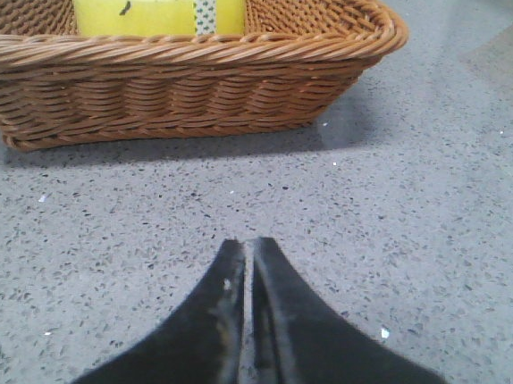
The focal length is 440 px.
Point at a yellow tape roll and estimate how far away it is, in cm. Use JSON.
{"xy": [142, 3], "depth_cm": 23.9}
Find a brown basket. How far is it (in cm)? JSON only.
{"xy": [54, 87], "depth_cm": 19.3}
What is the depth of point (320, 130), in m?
0.26
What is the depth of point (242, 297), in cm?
8.7
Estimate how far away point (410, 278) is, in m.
0.17
